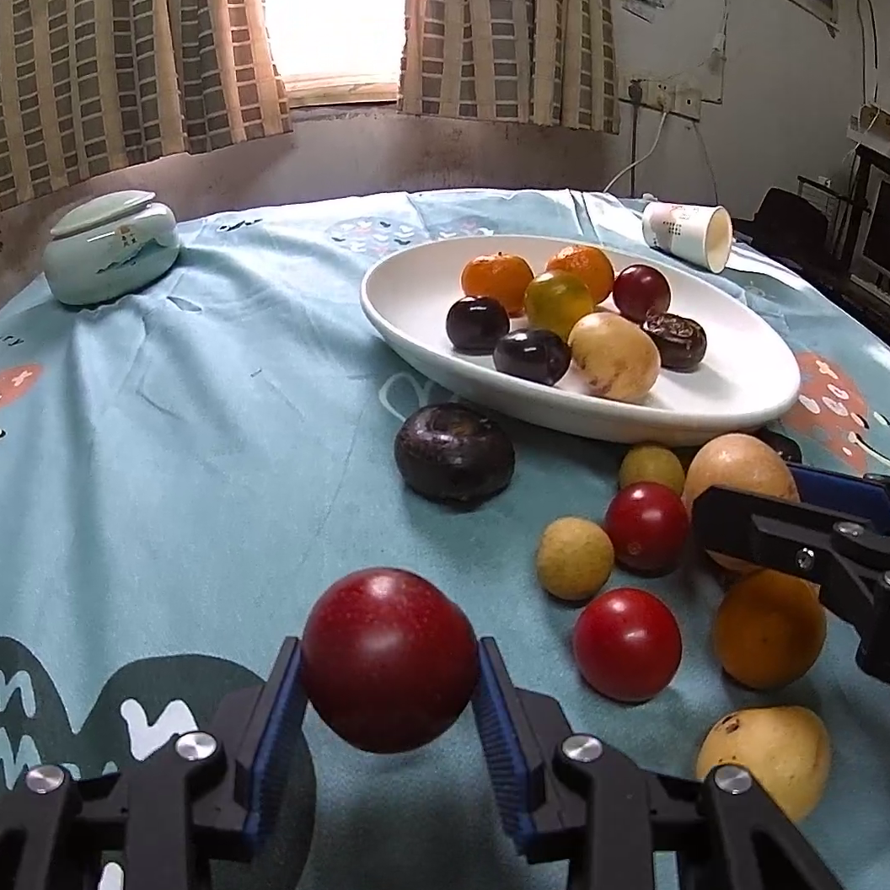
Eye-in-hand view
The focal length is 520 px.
**Question:** Assuming the dark round fruit located at (453, 456) and the pale green lidded jar were identical in real size, which would cover more pixels, the dark round fruit located at (453, 456) or the pale green lidded jar?
a: the dark round fruit b: the pale green lidded jar
**Answer:** a

**Question:** If the photo were rotated 90 degrees clockwise, which would be further right: the dark red plum or the dark round fruit located at (453, 456)?
a: the dark red plum b: the dark round fruit
**Answer:** b

**Question:** Would the pale green lidded jar mostly fit inside a crop of the image's right half?
a: no b: yes
**Answer:** a

**Question:** If the dark red plum and the dark round fruit located at (453, 456) were lined up directly in front of the lens without changing how far each is from it, which would stay fully visible, the dark round fruit located at (453, 456) or the dark red plum?
a: the dark round fruit b: the dark red plum
**Answer:** b

**Question:** Does moving the dark round fruit located at (453, 456) a short way to the left in the image take it farther from the pale green lidded jar?
a: yes b: no
**Answer:** b

